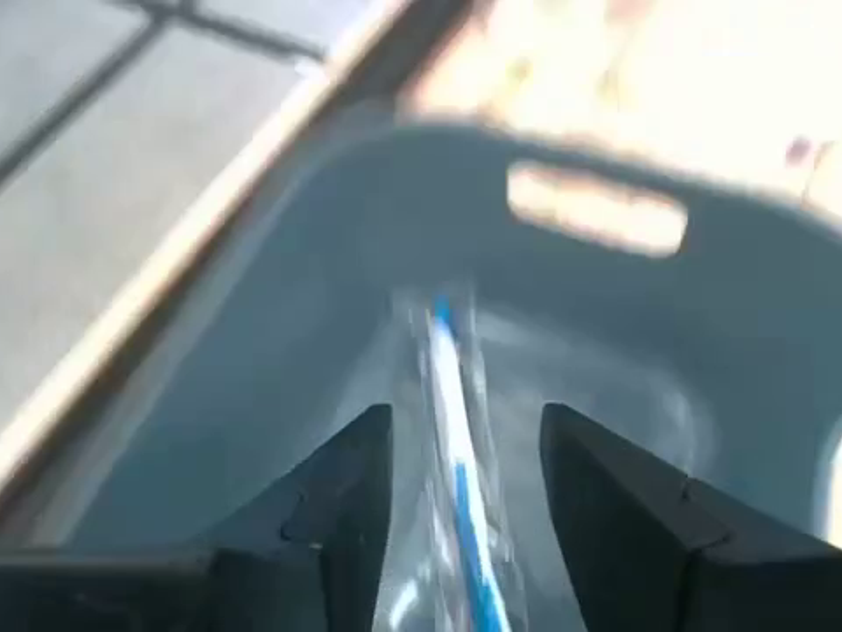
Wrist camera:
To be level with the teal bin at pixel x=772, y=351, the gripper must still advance 3.9 centimetres.
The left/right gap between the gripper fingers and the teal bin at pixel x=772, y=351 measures 8.0 centimetres right.
